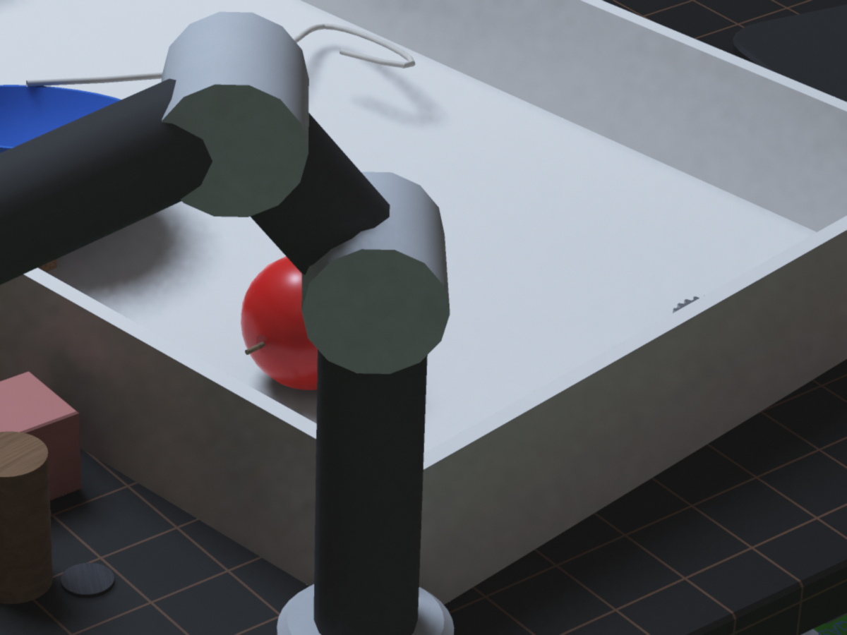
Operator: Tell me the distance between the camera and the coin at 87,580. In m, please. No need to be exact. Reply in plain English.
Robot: The distance between the lens and the coin at 87,580 is 1.3m.
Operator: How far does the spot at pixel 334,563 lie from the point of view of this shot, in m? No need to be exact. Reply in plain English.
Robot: The camera sees the spot at pixel 334,563 at a depth of 1.2m.
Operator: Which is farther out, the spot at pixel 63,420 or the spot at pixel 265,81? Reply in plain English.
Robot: As for the spot at pixel 63,420 and the spot at pixel 265,81, the farther away is the spot at pixel 63,420.
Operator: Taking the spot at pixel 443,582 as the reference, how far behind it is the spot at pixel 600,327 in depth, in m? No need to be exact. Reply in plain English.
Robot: Relative to the spot at pixel 443,582, the spot at pixel 600,327 is further back by 0.2m.
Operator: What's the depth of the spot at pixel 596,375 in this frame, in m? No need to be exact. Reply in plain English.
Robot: In this image, the depth of the spot at pixel 596,375 is roughly 1.3m.
